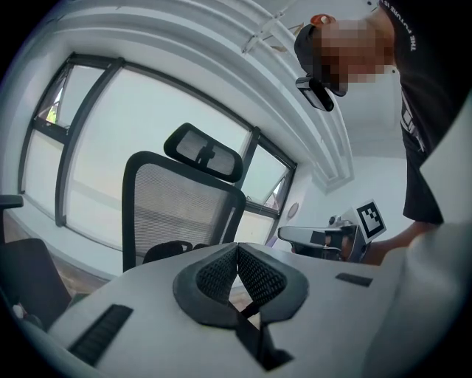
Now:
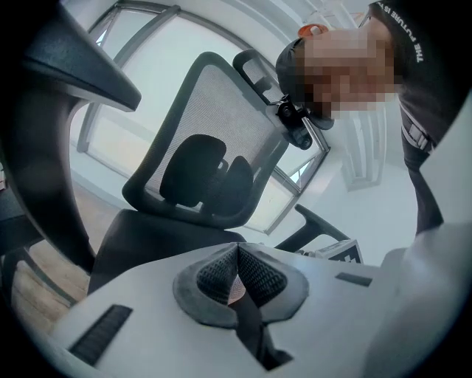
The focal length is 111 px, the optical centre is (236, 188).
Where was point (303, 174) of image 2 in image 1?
[278, 195]
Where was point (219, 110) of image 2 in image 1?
[164, 214]
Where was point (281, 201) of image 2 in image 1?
[263, 228]
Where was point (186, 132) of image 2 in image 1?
[143, 248]
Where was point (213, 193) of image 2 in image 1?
hidden
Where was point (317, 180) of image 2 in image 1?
[292, 198]
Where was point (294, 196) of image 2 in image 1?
[274, 219]
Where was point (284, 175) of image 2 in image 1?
[258, 206]
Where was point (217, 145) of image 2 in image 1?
[173, 247]
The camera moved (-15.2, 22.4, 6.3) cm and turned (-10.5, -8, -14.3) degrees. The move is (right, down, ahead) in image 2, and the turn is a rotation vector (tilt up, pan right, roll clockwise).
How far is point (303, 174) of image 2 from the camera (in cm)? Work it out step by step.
Match in image 1: (278, 195)
Lens distortion: too large to triangulate
Depth by eye: about 156.6 cm
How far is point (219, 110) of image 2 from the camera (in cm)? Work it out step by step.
Match in image 1: (164, 214)
Lens distortion: too large to triangulate
Depth by eye: about 31.9 cm
